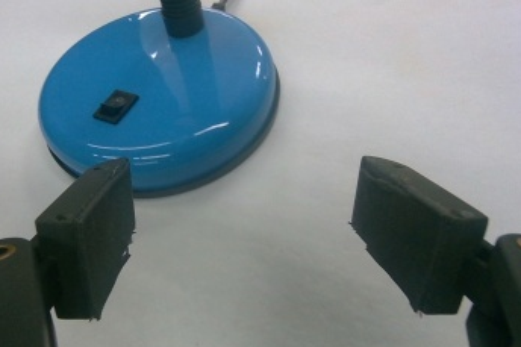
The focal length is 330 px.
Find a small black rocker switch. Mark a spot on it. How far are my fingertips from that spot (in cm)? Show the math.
Where the fingertips would meet: pixel (246, 206), depth ≈ 11.2 cm
Small black rocker switch: pixel (115, 106), depth ≈ 16.5 cm
Ahead = object depth − fingertip depth = 16.5 − 11.2 = 5.3 cm
Right of the fingertips ≈ -6.1 cm
Down from the fingertips ≈ -4.6 cm
Distance = √(ahead² + right² + down²) = √(5.3² + (-6.1)² + (-4.6)²) = 9.3 cm
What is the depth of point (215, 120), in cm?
16.1
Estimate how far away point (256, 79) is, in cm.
17.4
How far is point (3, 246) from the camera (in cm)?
6.9
